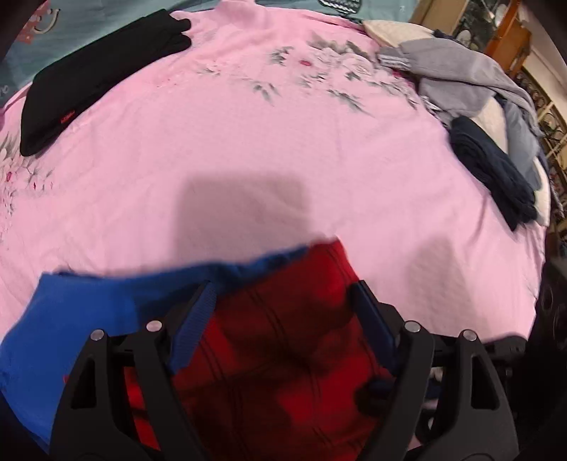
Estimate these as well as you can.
| pixel (314, 220) depth estimate | 16 centimeters. |
| distance camera to pixel (304, 245) | 15 centimeters. |
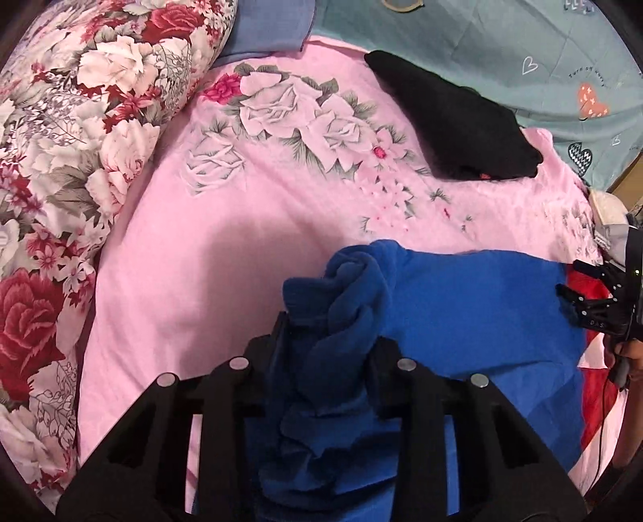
| pixel (246, 391) depth estimate | 7 centimeters. |
| distance camera to pixel (316, 409) | 9 centimeters. |
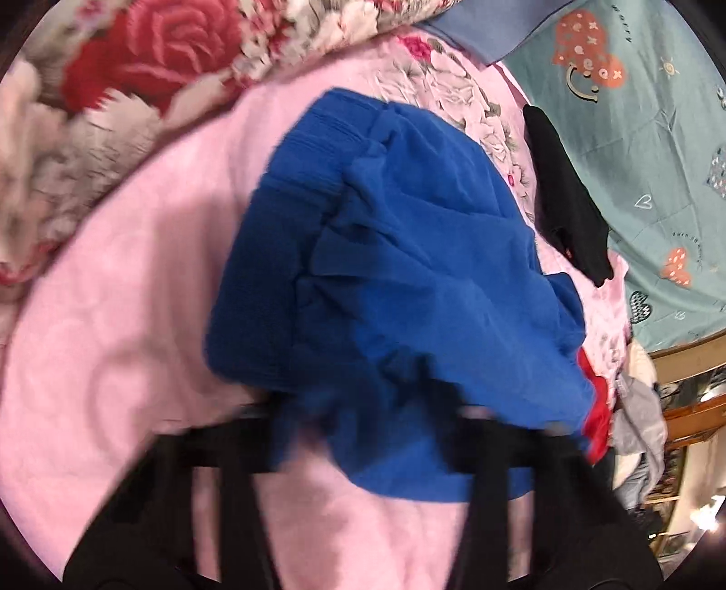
| pixel (273, 303) depth estimate | 10 centimeters. |
| distance camera to pixel (198, 236) | 11 centimeters. |
